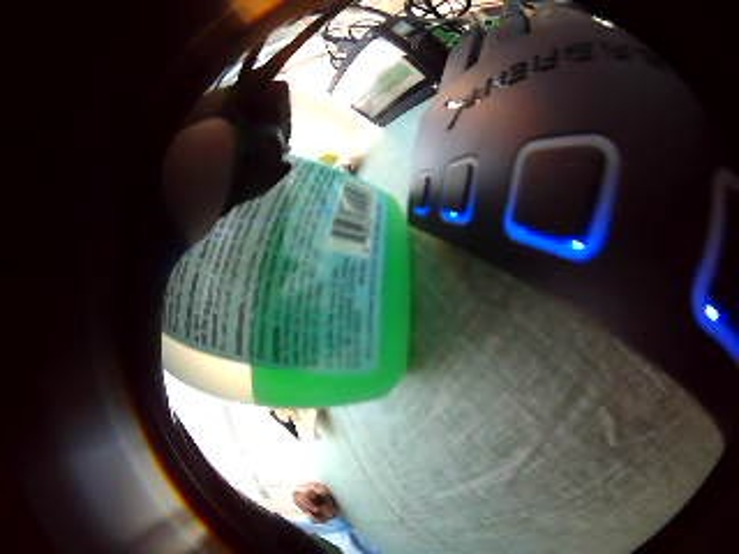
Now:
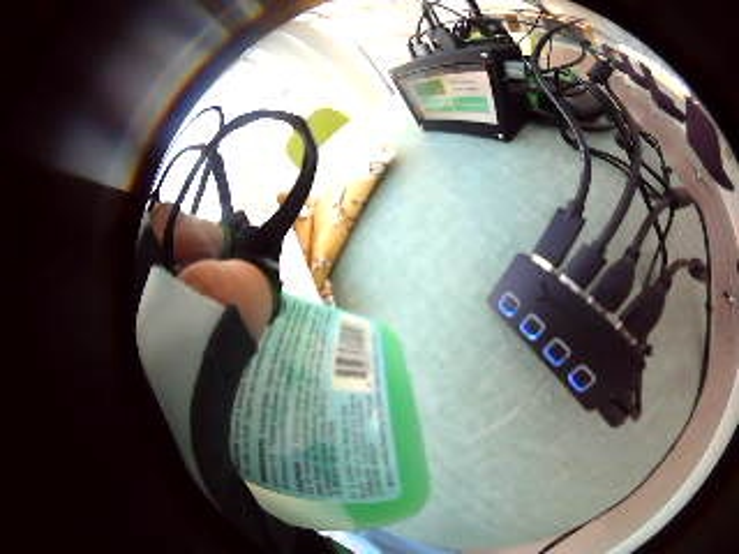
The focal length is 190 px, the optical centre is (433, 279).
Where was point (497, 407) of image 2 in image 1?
[476, 433]
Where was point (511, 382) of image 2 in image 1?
[491, 379]
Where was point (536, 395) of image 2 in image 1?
[554, 404]
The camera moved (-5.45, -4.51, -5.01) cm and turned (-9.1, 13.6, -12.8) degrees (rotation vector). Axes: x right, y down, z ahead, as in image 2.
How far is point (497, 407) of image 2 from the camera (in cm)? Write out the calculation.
Same point in image 1: (476, 433)
Lens distortion: too large to triangulate
Estimated depth: about 10.8 cm
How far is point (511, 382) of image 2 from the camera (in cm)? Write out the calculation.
Same point in image 1: (491, 379)
Lens distortion: too large to triangulate
Estimated depth: about 11.0 cm
